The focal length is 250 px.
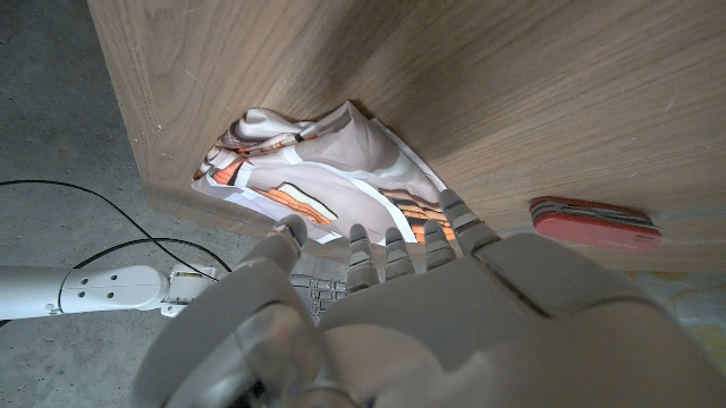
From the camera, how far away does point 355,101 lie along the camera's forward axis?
0.633 ft

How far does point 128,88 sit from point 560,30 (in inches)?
12.99

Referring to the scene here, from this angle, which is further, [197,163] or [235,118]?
[197,163]

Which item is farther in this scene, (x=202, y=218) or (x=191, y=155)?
(x=202, y=218)

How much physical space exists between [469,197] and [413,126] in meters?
0.14

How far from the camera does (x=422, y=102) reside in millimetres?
181

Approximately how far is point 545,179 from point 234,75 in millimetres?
285

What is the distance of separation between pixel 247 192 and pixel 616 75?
374mm

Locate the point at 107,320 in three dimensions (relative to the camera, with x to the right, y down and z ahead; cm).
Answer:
(-72.5, 29.0, 73.0)

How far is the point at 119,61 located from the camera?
0.20 meters

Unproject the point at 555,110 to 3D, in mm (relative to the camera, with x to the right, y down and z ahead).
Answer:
(130, -61, 166)

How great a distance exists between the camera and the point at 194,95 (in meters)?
0.22

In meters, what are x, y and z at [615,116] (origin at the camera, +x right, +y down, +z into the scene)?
(0.165, -0.056, 0.161)

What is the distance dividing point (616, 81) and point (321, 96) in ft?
0.59

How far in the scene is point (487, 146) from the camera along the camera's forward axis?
21.2 cm

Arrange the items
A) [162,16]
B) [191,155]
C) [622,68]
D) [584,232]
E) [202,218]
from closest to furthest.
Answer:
[622,68] < [162,16] < [584,232] < [191,155] < [202,218]

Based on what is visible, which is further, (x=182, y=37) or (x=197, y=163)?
(x=197, y=163)

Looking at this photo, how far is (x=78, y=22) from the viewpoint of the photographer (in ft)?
2.55

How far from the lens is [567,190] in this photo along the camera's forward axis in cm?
25.0

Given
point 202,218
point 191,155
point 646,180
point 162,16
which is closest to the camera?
point 162,16

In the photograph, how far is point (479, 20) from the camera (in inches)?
4.95

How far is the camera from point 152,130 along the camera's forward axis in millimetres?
302

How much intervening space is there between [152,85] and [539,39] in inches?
11.35
